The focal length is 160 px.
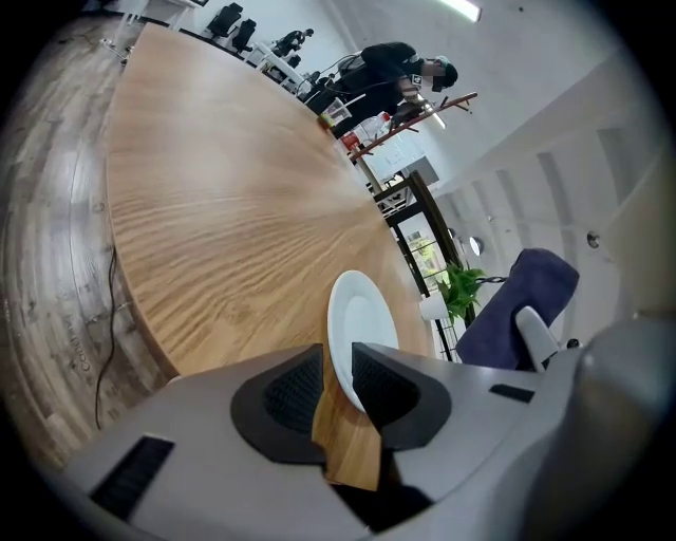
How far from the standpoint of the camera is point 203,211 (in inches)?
3.01

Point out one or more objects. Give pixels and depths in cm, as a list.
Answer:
- plate [359,316]: 16.5 cm

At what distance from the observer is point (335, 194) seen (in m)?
0.280

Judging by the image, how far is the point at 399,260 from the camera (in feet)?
1.937

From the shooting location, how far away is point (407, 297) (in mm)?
444

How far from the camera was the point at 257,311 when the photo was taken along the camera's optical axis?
3.37 inches

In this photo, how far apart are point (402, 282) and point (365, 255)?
0.252 metres

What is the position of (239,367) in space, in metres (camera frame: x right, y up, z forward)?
(-0.049, -0.051, 0.067)

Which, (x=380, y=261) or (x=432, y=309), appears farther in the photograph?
(x=432, y=309)

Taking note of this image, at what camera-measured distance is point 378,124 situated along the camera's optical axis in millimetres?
431

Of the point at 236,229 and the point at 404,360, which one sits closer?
the point at 404,360

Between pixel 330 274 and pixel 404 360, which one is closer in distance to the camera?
pixel 404 360

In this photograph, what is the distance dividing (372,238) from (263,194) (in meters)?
0.286

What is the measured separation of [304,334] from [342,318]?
4.9 centimetres

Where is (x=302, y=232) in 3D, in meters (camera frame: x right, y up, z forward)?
(-0.032, 0.034, 0.152)

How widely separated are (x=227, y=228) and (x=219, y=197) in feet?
0.083

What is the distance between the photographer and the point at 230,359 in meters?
0.063

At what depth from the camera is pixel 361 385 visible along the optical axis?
8.7 cm
